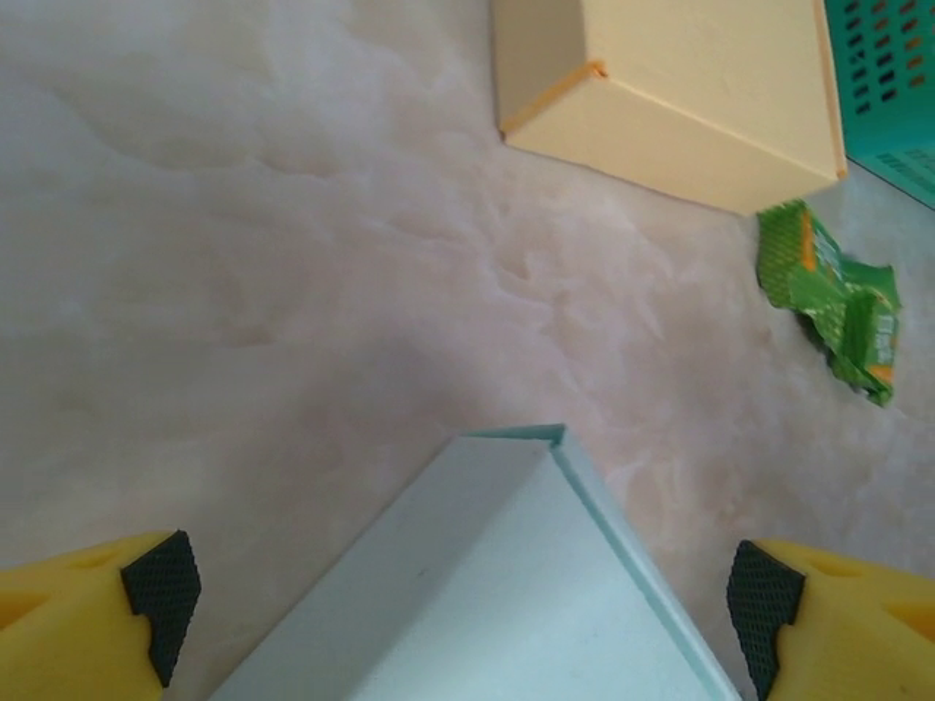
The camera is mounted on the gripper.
1. what's the side-to-side gap from the fingers to the paper box at x=703, y=101
Answer in a sentence.
Measured sideways from the fingers, the position of the paper box at x=703, y=101 is 76 millimeters right.
2. Gripper frame: the paper box at x=703, y=101's up/down offset from the tool axis? Answer in a sentence.
In the tool frame, the up-or-down offset from the tool line to the paper box at x=703, y=101 is 65 millimeters up.
